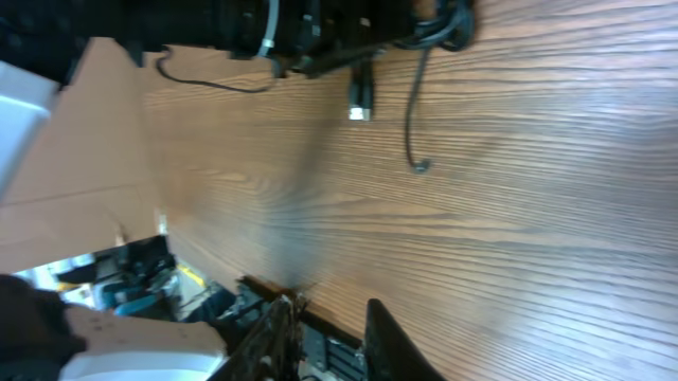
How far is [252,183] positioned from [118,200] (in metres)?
0.499

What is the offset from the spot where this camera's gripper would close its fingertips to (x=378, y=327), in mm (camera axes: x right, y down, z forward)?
(10, -5, -20)

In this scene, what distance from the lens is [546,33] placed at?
248mm

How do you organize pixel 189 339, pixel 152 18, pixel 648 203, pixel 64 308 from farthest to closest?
pixel 189 339 → pixel 64 308 → pixel 648 203 → pixel 152 18

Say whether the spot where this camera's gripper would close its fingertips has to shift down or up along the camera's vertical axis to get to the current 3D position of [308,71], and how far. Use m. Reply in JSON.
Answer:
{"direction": "up", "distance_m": 0.130}

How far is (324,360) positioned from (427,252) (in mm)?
257

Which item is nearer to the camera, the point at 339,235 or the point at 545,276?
the point at 545,276

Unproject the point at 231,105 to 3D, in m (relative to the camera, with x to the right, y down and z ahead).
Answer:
(-0.173, -0.139, 0.569)

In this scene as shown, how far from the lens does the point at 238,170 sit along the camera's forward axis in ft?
1.954

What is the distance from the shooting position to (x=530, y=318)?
0.300 m

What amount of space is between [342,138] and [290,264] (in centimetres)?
23.9

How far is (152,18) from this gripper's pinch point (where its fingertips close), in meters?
0.201

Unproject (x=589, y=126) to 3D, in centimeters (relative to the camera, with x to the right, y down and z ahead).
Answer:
(18.0, -4.4, 24.2)

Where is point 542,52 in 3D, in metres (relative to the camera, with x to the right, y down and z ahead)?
(0.153, -0.101, 0.252)

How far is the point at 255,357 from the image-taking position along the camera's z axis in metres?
0.062

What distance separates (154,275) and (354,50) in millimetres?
3522

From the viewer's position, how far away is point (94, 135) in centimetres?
80.8

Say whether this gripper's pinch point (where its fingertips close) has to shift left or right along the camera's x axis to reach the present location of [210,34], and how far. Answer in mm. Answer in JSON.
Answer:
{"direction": "left", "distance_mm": 80}

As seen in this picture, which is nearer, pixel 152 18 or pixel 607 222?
pixel 152 18

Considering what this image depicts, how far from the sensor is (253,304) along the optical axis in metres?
0.588

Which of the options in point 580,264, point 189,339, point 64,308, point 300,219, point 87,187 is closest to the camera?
point 580,264

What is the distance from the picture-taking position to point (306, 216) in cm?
49.0

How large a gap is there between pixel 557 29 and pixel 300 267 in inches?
16.78

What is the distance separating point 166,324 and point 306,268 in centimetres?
20.0

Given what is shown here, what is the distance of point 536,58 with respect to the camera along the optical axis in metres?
0.256

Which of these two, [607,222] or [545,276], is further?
[545,276]

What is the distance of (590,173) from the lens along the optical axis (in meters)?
0.247
